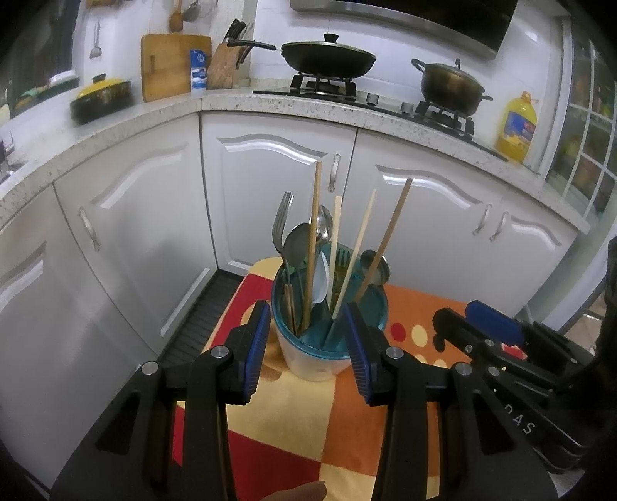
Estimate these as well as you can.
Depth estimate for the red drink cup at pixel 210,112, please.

I don't see the red drink cup anywhere in the frame.

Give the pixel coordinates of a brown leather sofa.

This photo doesn't show any brown leather sofa.

I'd like the distance from the camera to the pot at pixel 451,83.

Looks like 0.494 meters.

Point to the knife block, then give the depth in metres.

224,66, 0.708 meters

